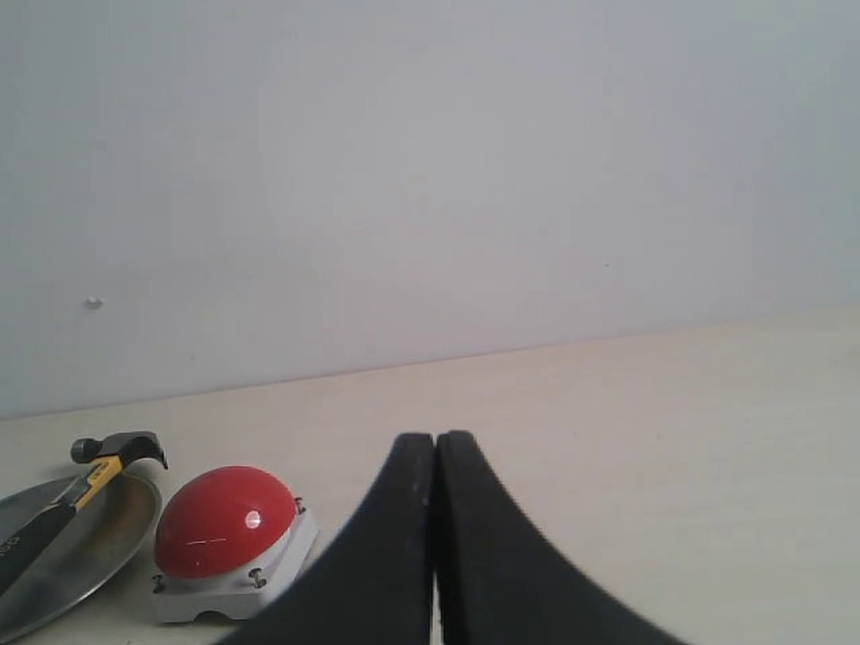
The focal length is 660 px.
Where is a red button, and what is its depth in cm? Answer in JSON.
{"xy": [222, 522], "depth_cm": 42.6}
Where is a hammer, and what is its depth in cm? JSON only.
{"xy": [101, 457], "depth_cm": 61.3}
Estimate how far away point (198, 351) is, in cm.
76.2
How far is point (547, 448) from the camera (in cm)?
54.5
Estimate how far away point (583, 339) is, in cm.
72.7
